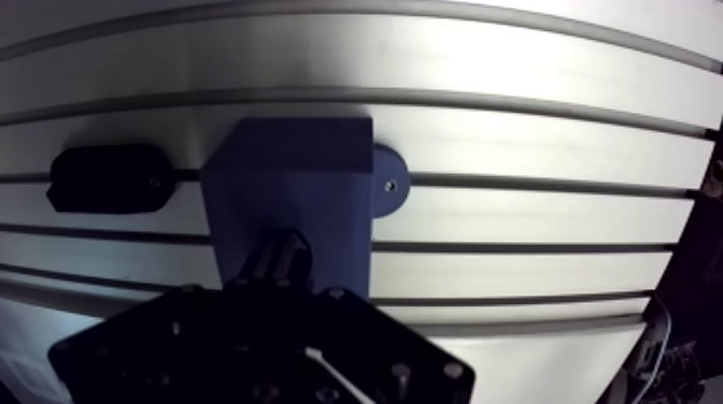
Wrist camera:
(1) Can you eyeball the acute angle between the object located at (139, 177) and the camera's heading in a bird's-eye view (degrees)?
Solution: 90
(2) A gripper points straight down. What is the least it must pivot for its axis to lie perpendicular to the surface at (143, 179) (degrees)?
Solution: 17
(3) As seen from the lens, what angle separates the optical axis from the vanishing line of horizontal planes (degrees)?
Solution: 60
